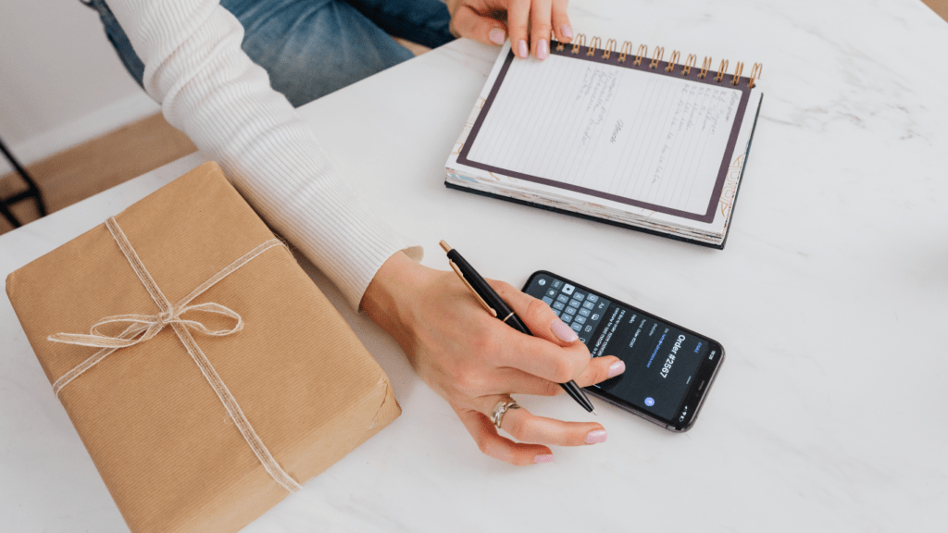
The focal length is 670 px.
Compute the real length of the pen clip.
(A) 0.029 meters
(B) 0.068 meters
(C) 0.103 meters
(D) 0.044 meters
(D) 0.044 meters
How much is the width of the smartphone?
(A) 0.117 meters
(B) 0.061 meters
(B) 0.061 meters
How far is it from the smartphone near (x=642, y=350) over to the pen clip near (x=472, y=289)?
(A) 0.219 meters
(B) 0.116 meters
(B) 0.116 meters
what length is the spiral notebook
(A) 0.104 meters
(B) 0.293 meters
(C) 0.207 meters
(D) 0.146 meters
(C) 0.207 meters
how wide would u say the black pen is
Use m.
0.010 meters.
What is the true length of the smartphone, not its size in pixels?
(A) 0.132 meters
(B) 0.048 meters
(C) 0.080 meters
(A) 0.132 meters
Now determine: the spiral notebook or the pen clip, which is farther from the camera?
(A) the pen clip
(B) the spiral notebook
(B) the spiral notebook
